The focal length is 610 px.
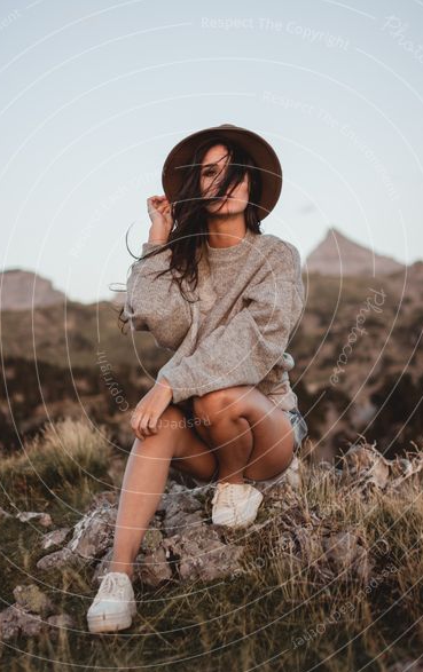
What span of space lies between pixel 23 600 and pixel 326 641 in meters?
1.58

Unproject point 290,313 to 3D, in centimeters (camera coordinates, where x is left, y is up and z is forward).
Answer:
(-45, 13, 346)

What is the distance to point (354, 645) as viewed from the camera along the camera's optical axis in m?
2.57

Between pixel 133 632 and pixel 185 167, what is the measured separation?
257 centimetres

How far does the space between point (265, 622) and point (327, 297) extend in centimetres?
2420

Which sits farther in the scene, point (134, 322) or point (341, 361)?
point (341, 361)

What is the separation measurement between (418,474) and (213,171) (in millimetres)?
2552

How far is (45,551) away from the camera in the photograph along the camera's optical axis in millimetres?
3818

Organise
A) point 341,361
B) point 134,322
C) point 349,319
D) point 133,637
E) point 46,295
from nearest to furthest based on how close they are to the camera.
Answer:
point 133,637
point 134,322
point 341,361
point 349,319
point 46,295

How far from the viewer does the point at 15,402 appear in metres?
11.7

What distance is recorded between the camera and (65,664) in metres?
2.61

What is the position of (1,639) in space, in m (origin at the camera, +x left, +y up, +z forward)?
(1.00, -1.44, 2.89)

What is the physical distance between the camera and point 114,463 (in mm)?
5551

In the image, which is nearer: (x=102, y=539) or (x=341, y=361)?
(x=102, y=539)

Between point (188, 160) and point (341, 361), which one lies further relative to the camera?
point (341, 361)

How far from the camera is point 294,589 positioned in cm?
292

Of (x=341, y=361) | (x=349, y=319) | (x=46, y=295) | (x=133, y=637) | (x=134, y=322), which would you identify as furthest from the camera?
(x=46, y=295)

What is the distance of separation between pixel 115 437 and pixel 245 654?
674 centimetres

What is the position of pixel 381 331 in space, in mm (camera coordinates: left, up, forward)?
(-4846, 135, 17519)

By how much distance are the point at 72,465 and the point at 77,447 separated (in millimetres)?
246

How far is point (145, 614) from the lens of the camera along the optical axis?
9.99 feet

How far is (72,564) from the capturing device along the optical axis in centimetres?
355

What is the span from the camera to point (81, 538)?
3.68 meters
